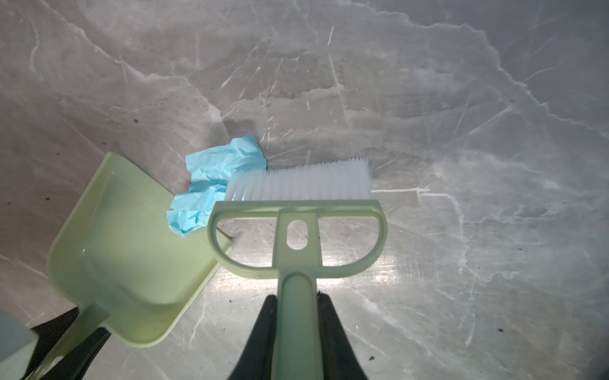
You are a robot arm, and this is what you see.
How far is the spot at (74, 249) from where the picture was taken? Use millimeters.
203mm

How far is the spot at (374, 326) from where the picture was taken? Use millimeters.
182mm

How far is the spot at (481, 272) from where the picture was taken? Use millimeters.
164mm

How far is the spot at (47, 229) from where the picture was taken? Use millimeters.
216mm

